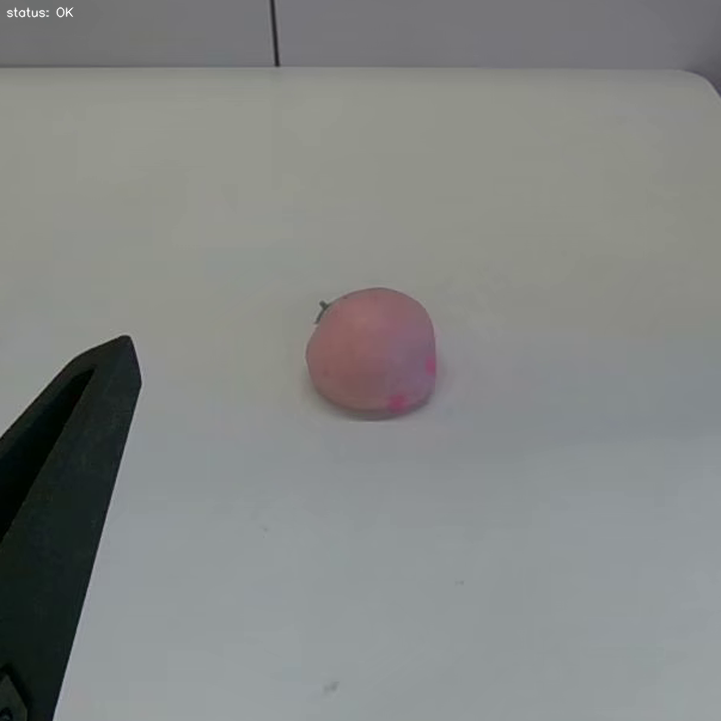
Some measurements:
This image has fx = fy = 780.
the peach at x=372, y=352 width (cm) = 6.1
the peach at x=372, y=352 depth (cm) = 34.0
